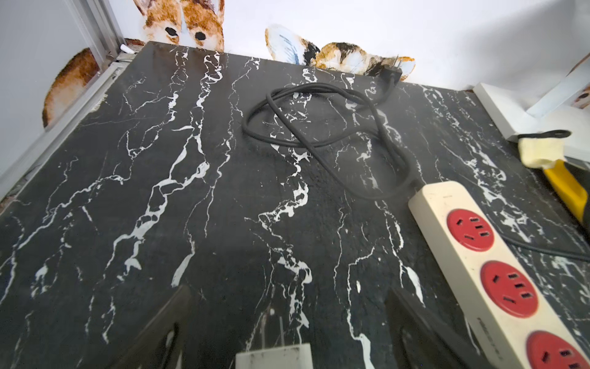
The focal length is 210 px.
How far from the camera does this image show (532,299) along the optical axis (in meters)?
0.153

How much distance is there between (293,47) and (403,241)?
13.59 inches

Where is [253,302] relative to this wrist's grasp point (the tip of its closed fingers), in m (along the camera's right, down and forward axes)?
(-0.027, 0.035, 0.059)

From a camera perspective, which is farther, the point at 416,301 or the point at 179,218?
the point at 179,218

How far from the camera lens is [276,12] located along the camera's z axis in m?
0.337

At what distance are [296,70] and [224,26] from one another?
139mm

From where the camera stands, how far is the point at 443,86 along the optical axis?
0.424 metres

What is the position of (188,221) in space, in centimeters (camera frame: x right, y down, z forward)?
(-8.8, 3.4, 18.1)

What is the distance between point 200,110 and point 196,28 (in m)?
0.179

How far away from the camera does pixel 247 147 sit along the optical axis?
24.1 cm

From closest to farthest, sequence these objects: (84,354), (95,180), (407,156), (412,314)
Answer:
(412,314)
(84,354)
(95,180)
(407,156)

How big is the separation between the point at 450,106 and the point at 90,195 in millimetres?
520

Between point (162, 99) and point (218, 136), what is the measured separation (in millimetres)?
96

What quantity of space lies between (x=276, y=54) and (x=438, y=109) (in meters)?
0.302

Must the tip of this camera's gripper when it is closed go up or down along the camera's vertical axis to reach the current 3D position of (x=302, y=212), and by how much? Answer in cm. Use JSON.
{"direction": "up", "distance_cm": 2.1}

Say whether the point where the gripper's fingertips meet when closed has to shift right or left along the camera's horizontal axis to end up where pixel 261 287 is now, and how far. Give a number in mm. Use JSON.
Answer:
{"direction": "left", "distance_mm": 21}

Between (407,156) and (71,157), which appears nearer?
(71,157)

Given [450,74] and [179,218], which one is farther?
[450,74]

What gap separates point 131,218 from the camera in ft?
0.574

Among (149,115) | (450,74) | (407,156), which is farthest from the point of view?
(450,74)

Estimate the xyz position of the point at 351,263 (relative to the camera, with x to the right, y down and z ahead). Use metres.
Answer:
(0.056, 0.069, 0.182)

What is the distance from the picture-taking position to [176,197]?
0.192 meters

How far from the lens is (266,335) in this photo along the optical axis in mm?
144

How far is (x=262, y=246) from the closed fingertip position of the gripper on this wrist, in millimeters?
86

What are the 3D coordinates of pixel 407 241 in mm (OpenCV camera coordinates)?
(118, 56, 203)

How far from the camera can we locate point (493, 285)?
0.517 ft

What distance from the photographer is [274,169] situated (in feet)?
0.747
